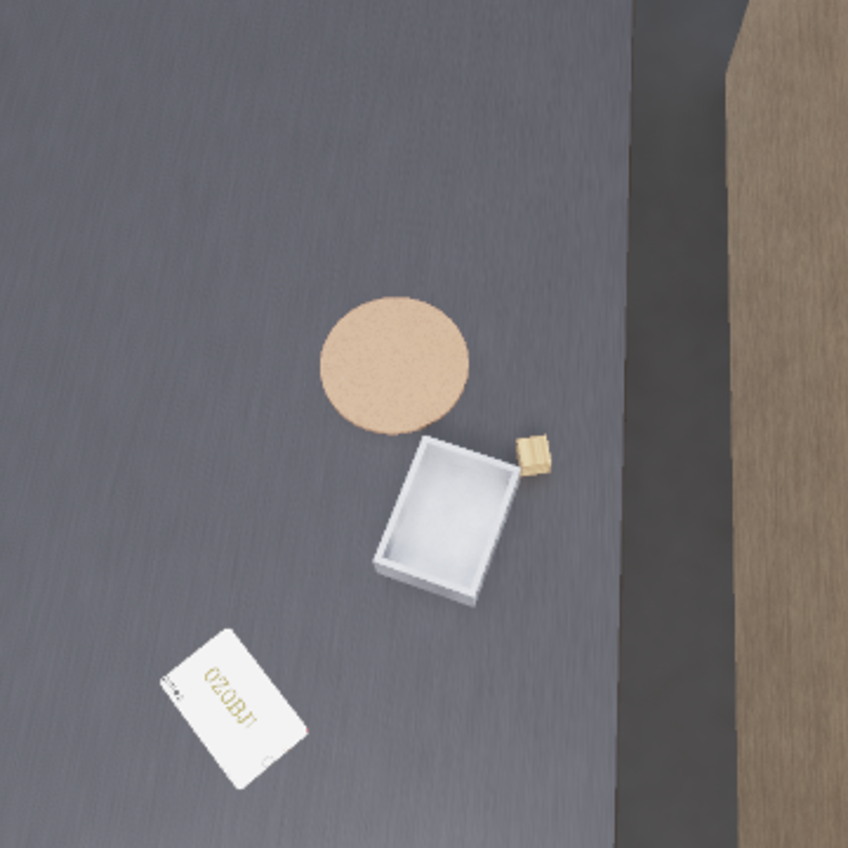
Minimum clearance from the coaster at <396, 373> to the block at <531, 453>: 5.4 centimetres
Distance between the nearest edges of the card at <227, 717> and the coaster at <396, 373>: 16.0 centimetres
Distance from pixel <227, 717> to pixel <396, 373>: 25.5 centimetres
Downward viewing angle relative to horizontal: 68 deg
